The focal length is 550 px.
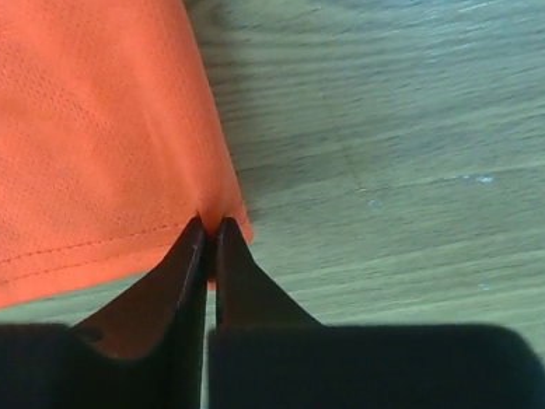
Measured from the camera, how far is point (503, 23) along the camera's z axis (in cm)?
12.0

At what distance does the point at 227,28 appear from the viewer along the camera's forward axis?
0.395 ft

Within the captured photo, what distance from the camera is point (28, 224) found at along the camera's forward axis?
0.15m

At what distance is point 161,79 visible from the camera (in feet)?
0.39

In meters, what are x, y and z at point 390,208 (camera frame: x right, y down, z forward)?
(0.033, 0.001, 0.161)

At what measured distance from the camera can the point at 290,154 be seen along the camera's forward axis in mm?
147

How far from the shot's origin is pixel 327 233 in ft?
0.55

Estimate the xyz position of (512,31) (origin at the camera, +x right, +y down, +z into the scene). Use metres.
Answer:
(0.053, -0.038, 0.121)

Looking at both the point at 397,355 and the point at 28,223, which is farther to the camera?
the point at 28,223

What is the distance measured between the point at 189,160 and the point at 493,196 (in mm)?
86

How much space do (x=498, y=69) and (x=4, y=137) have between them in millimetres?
121

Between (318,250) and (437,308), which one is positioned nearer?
(318,250)

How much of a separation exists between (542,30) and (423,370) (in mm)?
112

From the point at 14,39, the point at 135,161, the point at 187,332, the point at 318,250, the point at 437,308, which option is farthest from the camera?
the point at 437,308

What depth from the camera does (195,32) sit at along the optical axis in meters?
0.12

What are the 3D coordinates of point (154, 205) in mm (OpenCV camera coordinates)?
(-32, 0, 149)

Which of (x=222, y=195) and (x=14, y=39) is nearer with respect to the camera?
(x=14, y=39)

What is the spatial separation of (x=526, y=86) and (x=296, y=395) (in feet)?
0.40

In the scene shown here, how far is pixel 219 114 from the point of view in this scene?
13.7 centimetres

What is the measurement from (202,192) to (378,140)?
0.155 ft

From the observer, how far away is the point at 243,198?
0.15m

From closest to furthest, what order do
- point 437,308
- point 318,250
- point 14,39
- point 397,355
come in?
point 397,355
point 14,39
point 318,250
point 437,308

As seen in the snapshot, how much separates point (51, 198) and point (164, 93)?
0.165 feet
